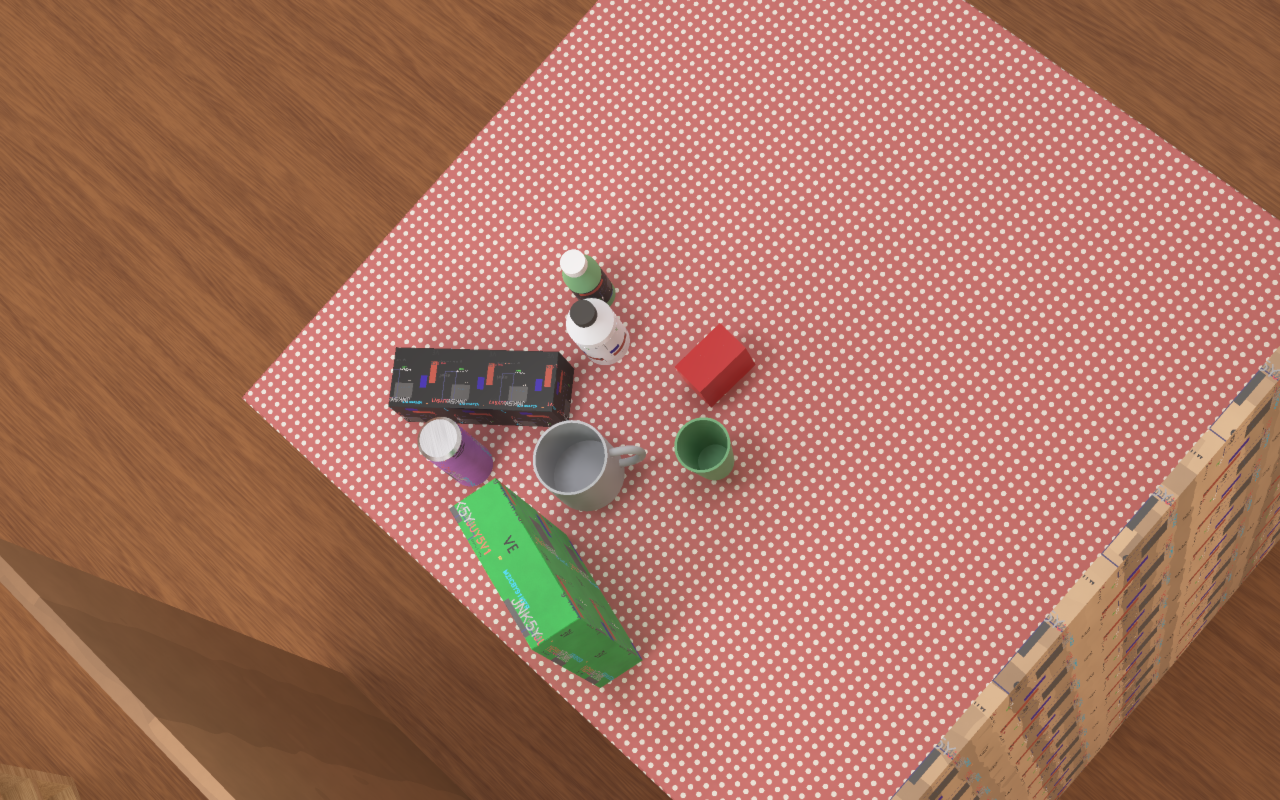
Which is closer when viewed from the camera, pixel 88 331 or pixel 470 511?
pixel 470 511

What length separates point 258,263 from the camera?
364.4cm

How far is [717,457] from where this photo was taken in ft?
7.83

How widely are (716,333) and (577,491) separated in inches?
9.63

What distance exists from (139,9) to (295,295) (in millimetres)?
688

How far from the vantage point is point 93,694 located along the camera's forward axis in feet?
11.45

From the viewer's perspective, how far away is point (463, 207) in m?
2.55

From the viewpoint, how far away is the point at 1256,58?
333.3cm

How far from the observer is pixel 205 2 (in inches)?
150.33

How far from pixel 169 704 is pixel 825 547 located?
0.76m

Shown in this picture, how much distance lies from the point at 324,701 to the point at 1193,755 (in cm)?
130.8

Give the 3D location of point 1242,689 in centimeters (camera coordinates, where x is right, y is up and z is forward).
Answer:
(90.9, -43.7, 307.3)

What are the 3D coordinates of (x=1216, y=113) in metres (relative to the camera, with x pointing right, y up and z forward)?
(0.941, 0.468, 3.323)

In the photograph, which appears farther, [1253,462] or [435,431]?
[435,431]

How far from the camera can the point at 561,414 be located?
7.919ft

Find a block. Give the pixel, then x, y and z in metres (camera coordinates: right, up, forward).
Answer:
(715, 365), at (0.087, 0.040, 2.351)

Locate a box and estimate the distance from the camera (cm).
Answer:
(481, 386), 240.4 cm

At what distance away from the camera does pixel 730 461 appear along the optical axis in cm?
234.6

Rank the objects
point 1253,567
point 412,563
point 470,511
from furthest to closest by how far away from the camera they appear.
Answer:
1. point 412,563
2. point 1253,567
3. point 470,511
